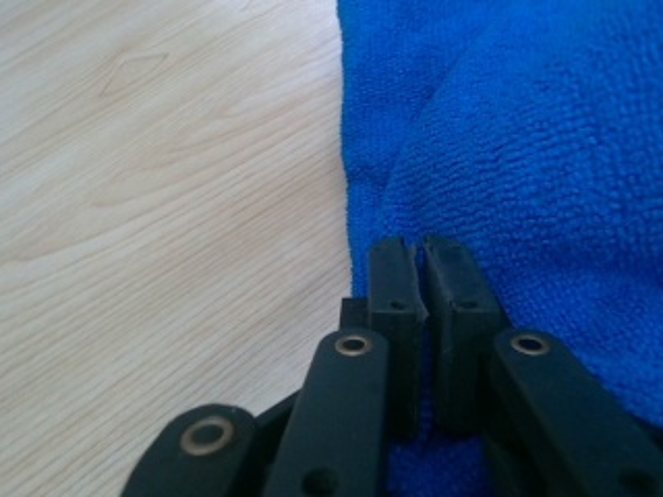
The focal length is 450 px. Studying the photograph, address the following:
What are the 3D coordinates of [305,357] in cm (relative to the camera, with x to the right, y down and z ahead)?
(-0.7, 2.9, 12.1)

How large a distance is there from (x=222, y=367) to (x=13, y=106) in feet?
0.513

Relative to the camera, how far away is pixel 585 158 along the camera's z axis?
84 millimetres

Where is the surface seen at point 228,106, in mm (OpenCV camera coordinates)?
(-38, -53, 172)

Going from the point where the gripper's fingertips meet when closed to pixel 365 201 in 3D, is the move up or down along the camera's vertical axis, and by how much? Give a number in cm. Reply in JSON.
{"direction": "up", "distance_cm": 2.1}

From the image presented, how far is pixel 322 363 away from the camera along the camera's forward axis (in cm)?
6.7

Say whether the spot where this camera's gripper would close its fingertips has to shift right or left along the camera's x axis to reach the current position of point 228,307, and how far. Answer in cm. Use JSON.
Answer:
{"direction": "left", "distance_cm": 4.9}

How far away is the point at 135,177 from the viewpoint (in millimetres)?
165

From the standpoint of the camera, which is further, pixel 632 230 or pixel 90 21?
pixel 90 21

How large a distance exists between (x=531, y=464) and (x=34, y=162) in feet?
0.636

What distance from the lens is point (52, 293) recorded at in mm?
148

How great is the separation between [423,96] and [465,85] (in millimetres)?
30

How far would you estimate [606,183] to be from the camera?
0.082m

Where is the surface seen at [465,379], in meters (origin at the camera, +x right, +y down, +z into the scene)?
(0.023, 0.023, 0.076)

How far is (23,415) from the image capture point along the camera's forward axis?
13.1 centimetres

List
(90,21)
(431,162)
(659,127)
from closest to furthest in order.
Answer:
(659,127) → (431,162) → (90,21)

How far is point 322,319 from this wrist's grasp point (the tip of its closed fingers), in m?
0.028

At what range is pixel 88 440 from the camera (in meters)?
0.123

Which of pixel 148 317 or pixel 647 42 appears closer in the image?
pixel 647 42

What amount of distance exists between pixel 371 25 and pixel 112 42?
12.2 centimetres

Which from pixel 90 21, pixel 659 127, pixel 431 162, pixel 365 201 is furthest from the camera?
pixel 90 21

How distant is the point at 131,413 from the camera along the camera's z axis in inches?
4.89

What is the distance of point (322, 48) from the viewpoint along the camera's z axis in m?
0.178

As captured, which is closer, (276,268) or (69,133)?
(276,268)

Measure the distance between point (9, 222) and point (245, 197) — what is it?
8.6cm

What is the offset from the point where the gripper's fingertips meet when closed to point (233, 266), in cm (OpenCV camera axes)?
(-4.9, -0.2, 2.7)

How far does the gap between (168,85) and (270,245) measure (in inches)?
3.59
